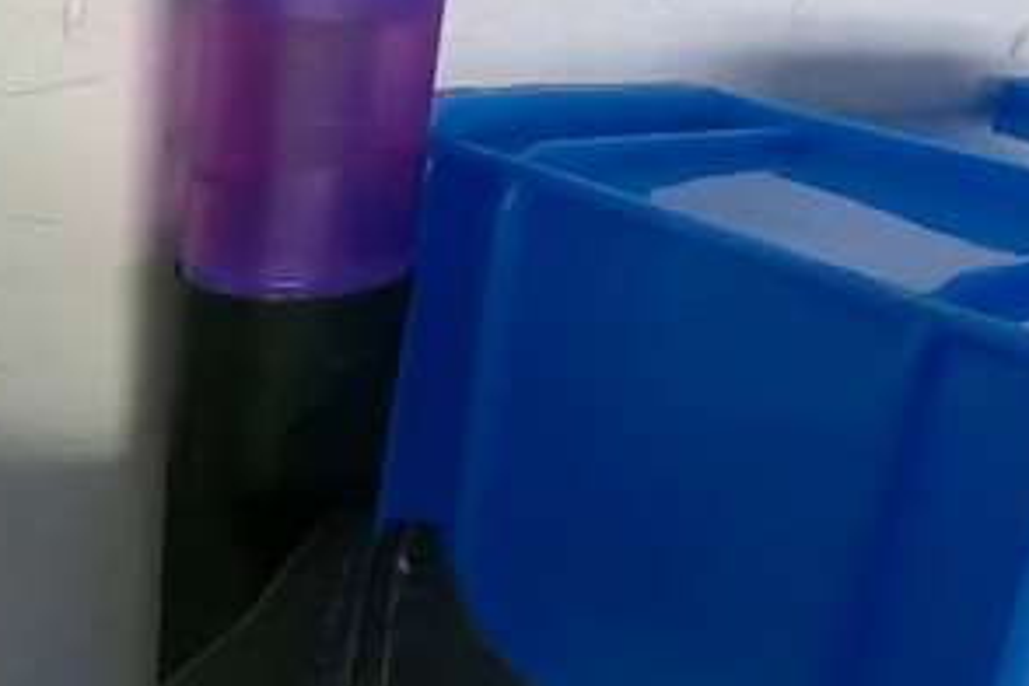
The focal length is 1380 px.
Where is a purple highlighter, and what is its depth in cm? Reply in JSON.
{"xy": [302, 36], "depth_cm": 12.8}
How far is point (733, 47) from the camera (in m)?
0.189
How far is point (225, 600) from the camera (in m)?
0.147
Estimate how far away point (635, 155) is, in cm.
15.1
